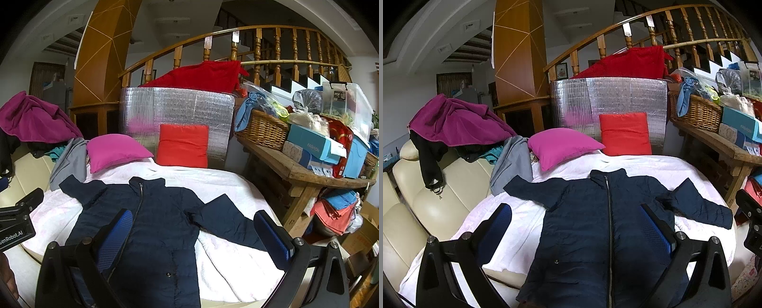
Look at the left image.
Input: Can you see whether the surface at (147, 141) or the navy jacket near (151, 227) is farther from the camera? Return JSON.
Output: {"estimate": "surface at (147, 141)"}
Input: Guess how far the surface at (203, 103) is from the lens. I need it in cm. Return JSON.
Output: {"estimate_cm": 113.1}
